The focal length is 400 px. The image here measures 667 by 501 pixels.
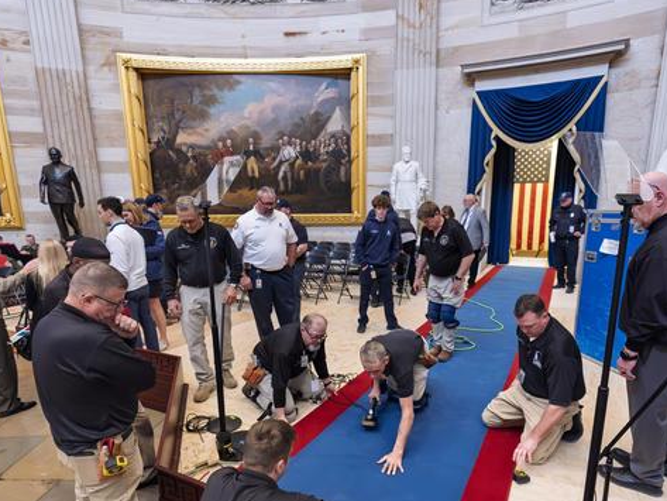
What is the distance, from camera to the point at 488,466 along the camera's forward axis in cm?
292

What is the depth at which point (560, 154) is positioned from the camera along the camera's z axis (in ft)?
29.8

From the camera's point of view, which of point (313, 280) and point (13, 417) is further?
point (313, 280)

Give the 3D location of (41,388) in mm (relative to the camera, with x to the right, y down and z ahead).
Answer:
(-1339, 636, 1918)

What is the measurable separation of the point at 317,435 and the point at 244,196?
7.33 meters

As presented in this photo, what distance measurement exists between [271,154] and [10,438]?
290 inches

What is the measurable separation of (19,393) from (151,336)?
143cm

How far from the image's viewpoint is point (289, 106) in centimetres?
952

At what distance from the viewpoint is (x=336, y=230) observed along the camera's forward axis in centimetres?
993

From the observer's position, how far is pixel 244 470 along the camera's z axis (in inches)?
59.7

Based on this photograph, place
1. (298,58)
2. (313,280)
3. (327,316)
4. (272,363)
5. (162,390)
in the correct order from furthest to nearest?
(298,58) → (313,280) → (327,316) → (162,390) → (272,363)

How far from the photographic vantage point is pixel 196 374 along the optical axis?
165 inches

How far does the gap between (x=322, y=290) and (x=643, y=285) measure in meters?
5.70

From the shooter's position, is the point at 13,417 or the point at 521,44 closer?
the point at 13,417

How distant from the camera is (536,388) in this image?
3036 mm

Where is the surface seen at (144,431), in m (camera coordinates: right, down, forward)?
(-1.32, 1.27, 2.90)

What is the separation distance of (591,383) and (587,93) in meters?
5.92

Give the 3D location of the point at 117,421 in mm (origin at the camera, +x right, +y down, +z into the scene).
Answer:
(-1055, 838, 2029)

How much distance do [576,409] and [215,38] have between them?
9942 mm

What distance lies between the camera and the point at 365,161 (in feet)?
31.2

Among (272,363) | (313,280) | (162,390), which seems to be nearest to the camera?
(272,363)

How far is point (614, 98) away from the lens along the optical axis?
7.32 meters
